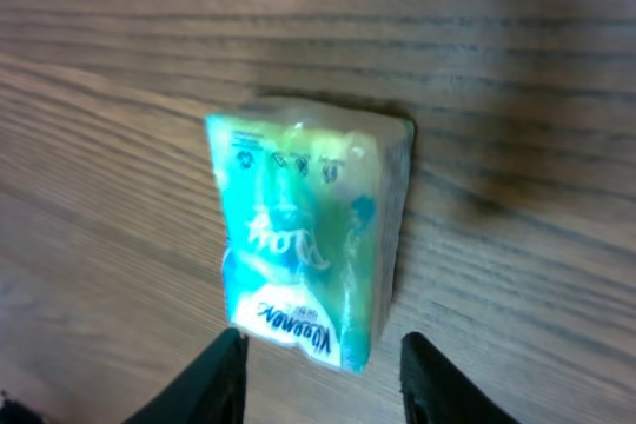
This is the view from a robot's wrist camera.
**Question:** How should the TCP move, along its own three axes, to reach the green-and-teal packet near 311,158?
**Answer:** 5 millimeters left, 47 millimeters up, 8 millimeters forward.

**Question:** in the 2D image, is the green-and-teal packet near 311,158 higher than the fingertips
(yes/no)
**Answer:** Yes.

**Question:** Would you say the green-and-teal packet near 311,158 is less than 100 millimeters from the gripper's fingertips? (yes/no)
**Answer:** Yes.

